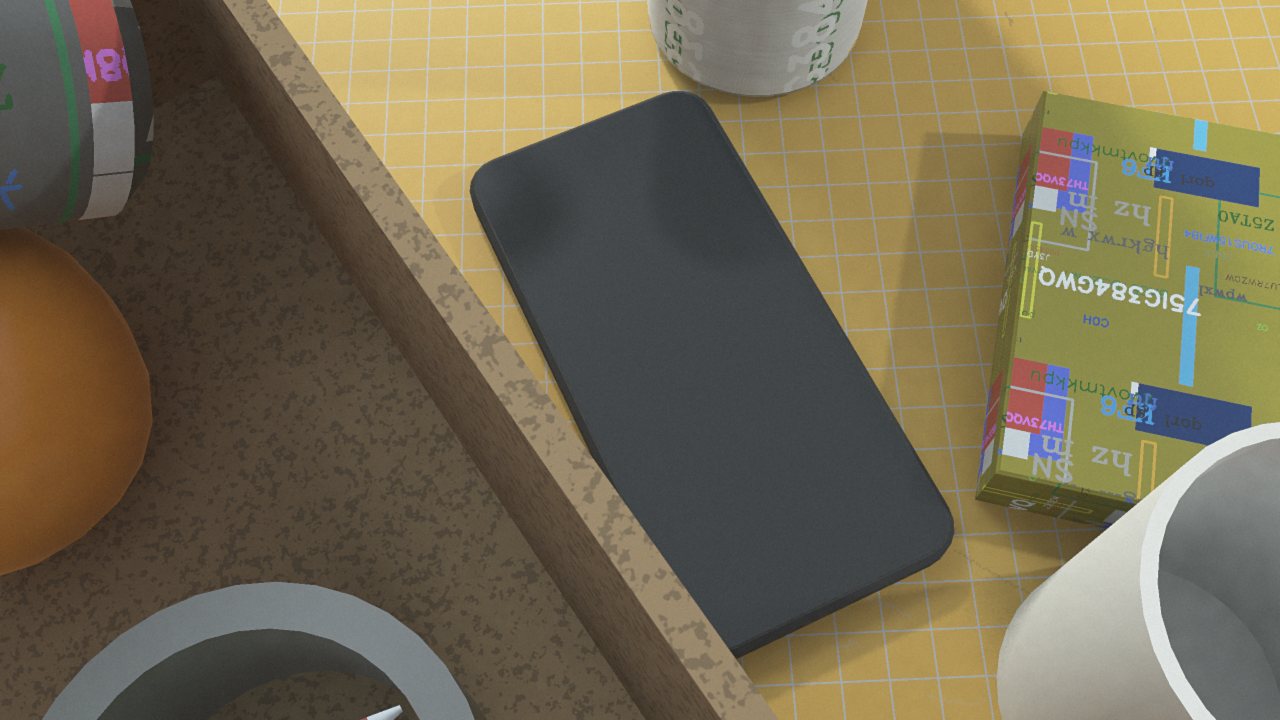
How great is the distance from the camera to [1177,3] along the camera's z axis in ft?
1.244

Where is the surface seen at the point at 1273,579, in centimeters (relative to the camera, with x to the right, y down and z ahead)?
(14.3, 5.0, 27.4)

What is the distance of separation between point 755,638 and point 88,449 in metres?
0.157

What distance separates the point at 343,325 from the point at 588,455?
16.0 cm

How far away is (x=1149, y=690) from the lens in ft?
0.685

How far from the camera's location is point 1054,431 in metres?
0.297

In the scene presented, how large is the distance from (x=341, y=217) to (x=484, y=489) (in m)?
0.085

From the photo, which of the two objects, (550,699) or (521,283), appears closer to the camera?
(550,699)

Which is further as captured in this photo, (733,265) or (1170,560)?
(733,265)

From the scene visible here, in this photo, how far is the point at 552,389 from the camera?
326 millimetres

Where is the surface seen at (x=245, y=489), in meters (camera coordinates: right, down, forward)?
(-0.102, 0.033, 0.312)

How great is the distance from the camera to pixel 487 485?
312 mm

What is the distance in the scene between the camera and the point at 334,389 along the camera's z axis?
324 millimetres

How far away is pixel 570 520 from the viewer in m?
0.201

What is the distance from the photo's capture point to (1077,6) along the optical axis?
37.9 centimetres

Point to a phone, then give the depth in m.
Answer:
(709, 369), 0.320 m

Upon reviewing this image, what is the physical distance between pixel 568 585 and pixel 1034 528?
0.123 metres
